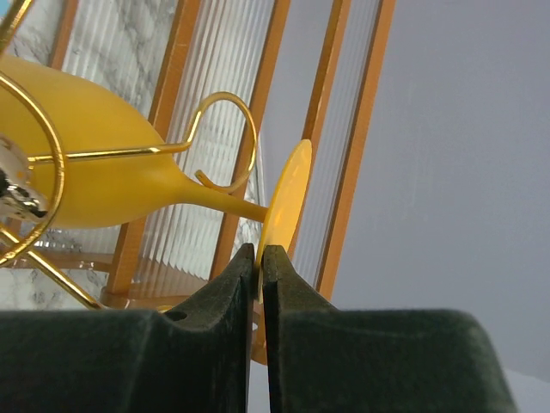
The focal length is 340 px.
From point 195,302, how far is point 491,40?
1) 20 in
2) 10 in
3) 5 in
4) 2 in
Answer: 1)
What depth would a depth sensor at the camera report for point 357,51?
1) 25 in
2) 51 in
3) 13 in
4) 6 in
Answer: 3)
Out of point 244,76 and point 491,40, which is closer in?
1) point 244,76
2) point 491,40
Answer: 2)
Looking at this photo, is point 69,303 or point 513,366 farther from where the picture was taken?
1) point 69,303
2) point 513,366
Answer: 2)
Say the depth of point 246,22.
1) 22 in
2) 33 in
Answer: 1)
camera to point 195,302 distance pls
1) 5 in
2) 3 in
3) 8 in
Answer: 2)
